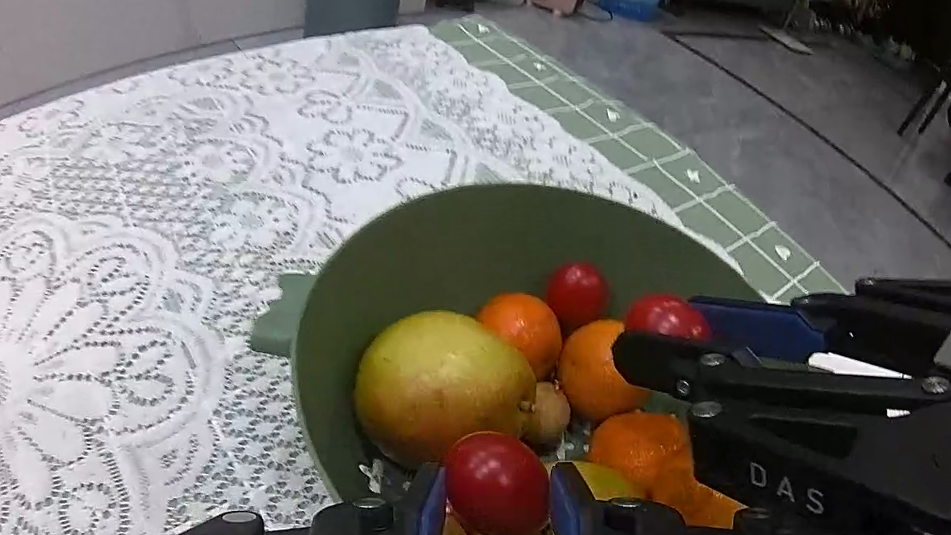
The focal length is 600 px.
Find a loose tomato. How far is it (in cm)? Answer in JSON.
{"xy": [576, 293], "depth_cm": 27.0}
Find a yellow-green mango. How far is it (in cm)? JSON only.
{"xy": [441, 386], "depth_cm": 21.0}
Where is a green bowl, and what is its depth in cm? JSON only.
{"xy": [373, 281], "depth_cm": 22.5}
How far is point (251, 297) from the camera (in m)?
0.29
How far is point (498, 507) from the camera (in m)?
0.15
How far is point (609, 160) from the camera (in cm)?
45.7
